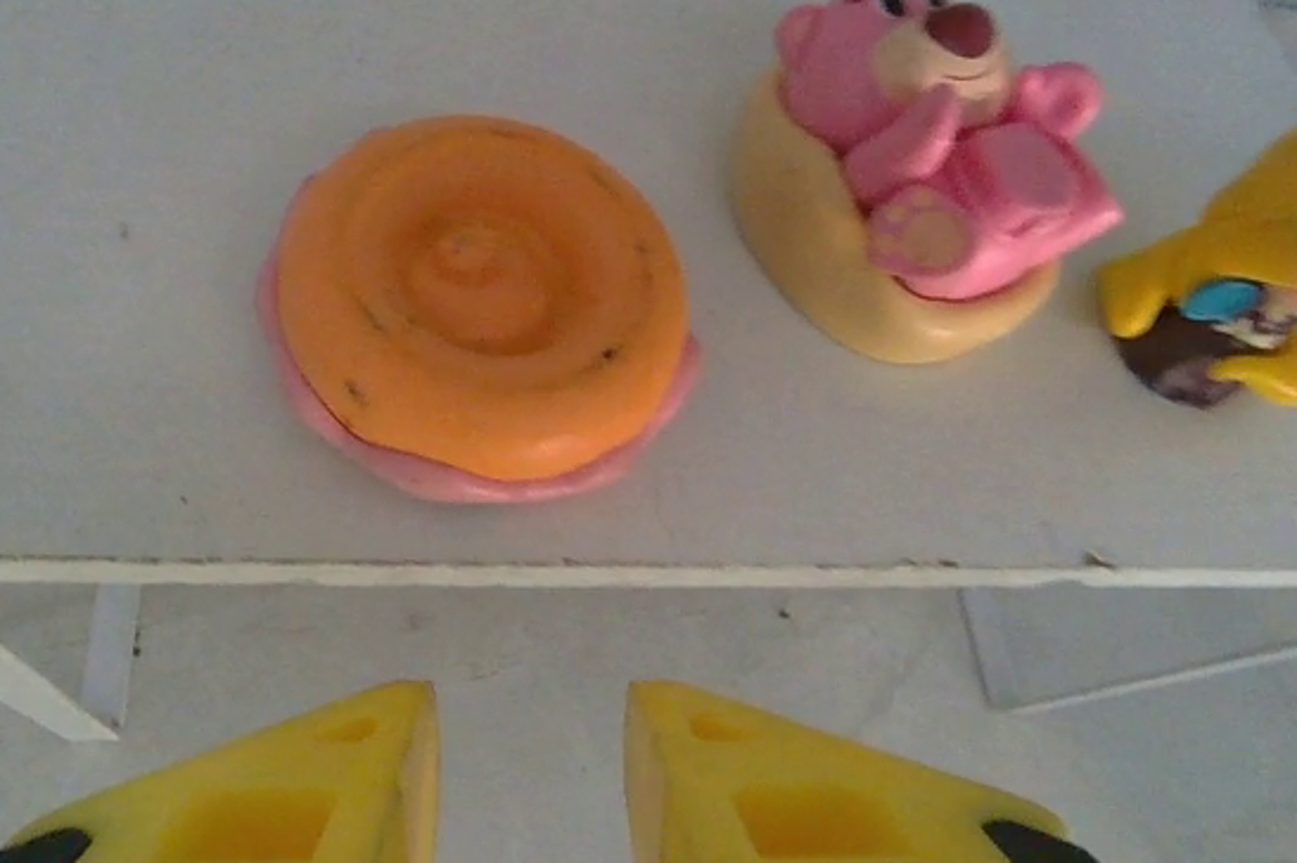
Find the depth of the orange disc @ (480,297). Use millimeters. Reply in plain English.
Looking through the camera, the orange disc @ (480,297) is about 126 mm away.
What does the orange disc @ (480,297) measure across (millimeters)? Reply in plain English.
A gripper closing on the orange disc @ (480,297) needs an opening of about 58 mm.
How far away does the yellow duck @ (1215,283) sit from the point where this was shot (millimeters)? Reply in plain English.
The camera's distance to the yellow duck @ (1215,283) comes out to 151 mm.
Depth to the cream cup @ (918,188), please. Use millimeters. Reply in plain English.
Measured from the camera, the cream cup @ (918,188) is 135 mm away.
Estimate, in the real 3D scene, the distance from the cream cup @ (918,188) to the orange disc @ (480,297). Use millimeters. Reply in plain English.
The estimated distance from the orange disc @ (480,297) to the cream cup @ (918,188) is 66 mm.
